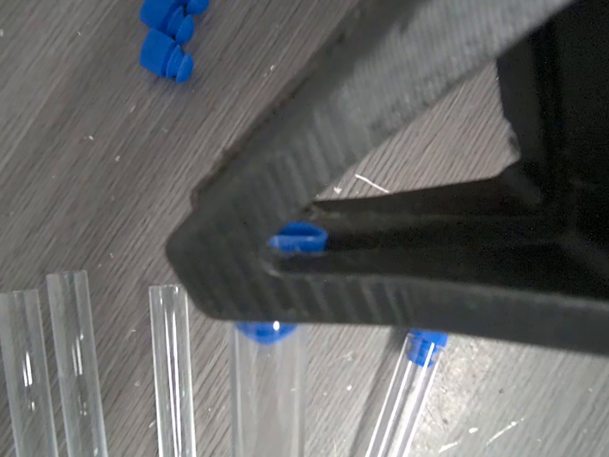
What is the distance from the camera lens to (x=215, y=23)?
0.20 meters

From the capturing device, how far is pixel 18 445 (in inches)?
6.23

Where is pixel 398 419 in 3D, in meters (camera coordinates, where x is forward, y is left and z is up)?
(0.189, -0.041, -0.080)

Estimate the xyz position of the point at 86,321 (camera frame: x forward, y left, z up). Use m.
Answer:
(0.170, 0.094, -0.037)

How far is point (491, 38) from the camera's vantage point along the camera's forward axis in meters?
0.05

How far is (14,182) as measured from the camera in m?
0.17

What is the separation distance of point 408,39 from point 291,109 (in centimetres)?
1.4

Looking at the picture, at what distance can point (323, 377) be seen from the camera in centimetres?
18.5

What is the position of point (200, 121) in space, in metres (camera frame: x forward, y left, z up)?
(0.189, 0.047, 0.044)

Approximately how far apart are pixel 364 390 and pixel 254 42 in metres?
0.15

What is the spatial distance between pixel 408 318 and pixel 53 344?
6.43 inches

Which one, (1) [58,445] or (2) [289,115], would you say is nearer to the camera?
(2) [289,115]

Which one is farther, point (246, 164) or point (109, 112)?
point (109, 112)

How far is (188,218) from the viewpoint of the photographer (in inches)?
2.37

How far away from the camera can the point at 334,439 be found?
0.18 meters

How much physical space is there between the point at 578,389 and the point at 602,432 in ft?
0.07

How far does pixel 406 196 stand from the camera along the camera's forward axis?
86 millimetres

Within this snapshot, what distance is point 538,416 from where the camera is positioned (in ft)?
0.66

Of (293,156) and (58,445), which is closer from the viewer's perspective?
(293,156)

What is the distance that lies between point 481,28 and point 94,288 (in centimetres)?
17.1

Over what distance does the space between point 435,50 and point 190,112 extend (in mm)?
158
